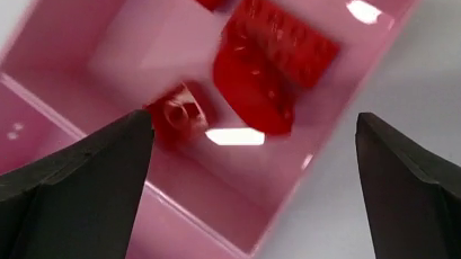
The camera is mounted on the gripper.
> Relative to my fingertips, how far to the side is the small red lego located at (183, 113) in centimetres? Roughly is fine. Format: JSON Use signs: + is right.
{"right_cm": -5}
